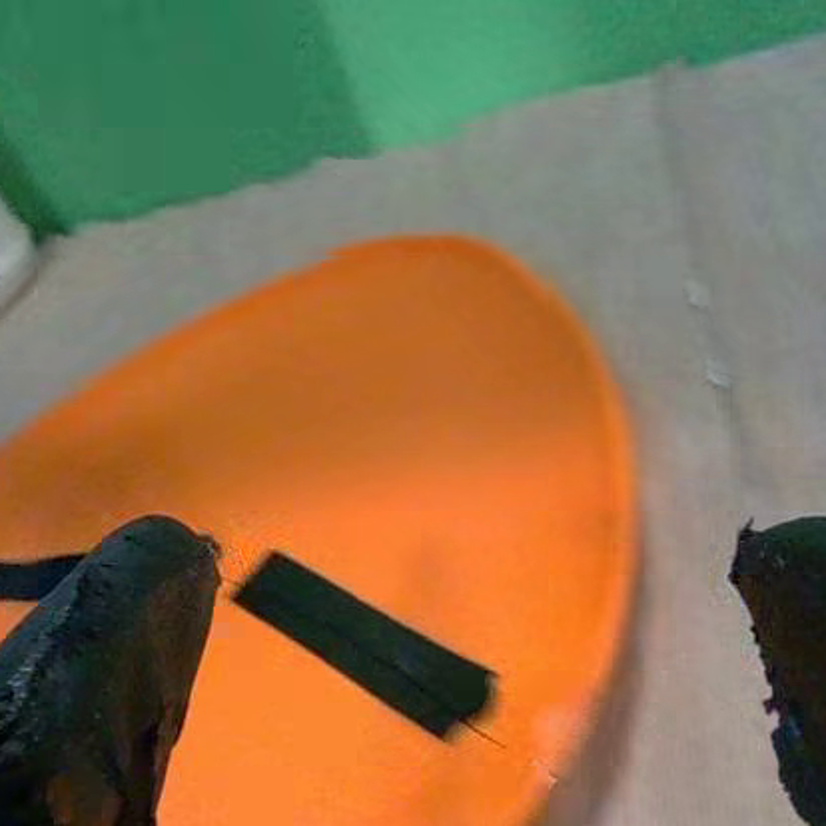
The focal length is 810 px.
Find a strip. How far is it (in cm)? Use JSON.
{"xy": [368, 643], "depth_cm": 19.6}
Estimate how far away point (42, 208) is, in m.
0.44
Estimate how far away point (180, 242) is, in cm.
40.1
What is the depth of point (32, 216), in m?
0.45
